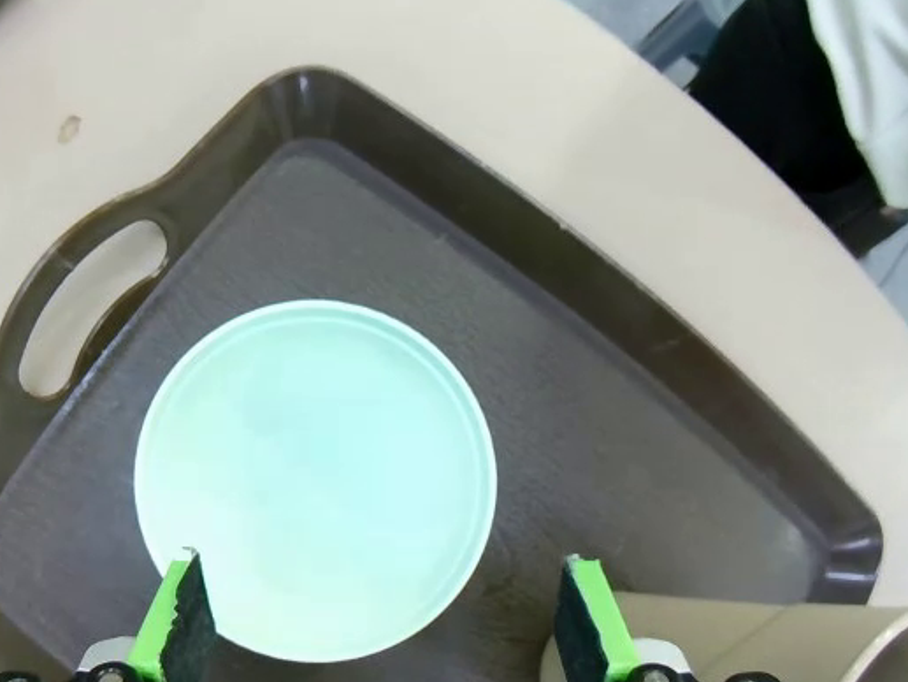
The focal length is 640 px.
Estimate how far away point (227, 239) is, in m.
0.256
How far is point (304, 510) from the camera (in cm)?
19.7
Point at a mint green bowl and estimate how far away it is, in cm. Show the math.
Location: (315, 449)
Edges: (189, 351), (445, 607)
Apparent size = √((445 − 189)² + (607 − 351)²) = 362 px
Real size ≈ 11.1 cm
Depth = focal length × real size ÷ apparent size = 640 × 11.1 ÷ 362 = 19.6 cm
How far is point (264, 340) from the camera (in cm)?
19.6
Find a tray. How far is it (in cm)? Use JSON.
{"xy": [641, 457], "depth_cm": 26.4}
